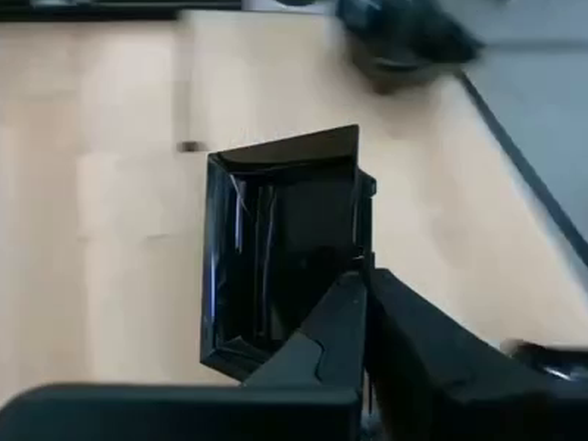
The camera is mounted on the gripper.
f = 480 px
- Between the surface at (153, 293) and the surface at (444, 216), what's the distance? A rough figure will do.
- approx. 0.23 m
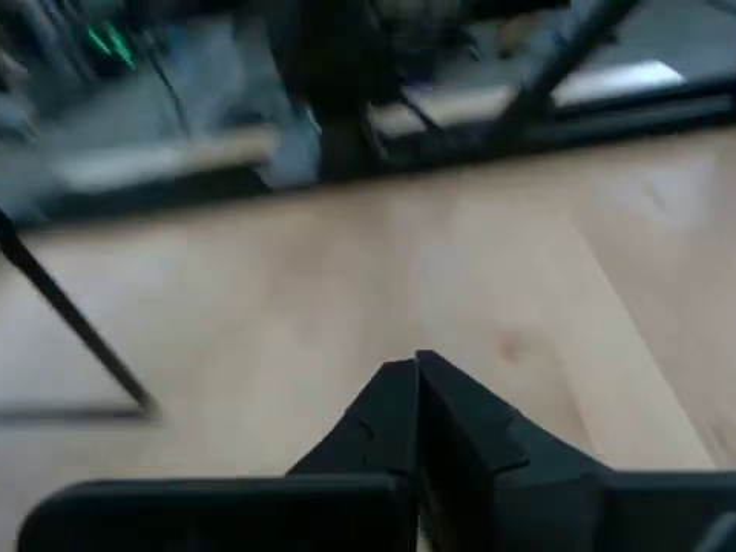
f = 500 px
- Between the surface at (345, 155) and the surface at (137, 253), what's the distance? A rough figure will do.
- approx. 0.21 m
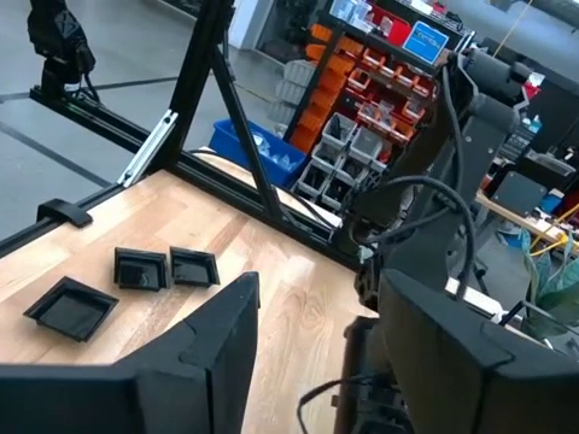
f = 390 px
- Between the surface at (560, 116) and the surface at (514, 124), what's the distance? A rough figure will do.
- approx. 4.36 m
